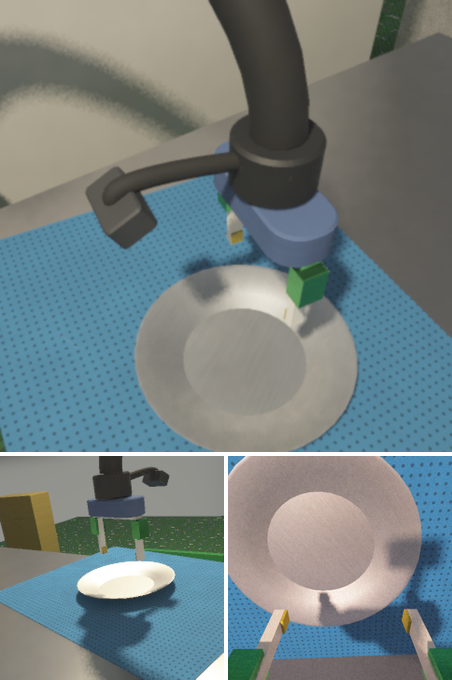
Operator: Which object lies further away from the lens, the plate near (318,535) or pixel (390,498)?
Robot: plate near (318,535)
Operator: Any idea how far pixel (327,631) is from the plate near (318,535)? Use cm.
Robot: 15.3
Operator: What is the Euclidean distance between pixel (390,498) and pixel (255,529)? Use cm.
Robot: 13.9
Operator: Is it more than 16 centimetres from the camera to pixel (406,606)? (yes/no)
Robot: Yes
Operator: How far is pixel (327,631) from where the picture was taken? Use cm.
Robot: 28.7
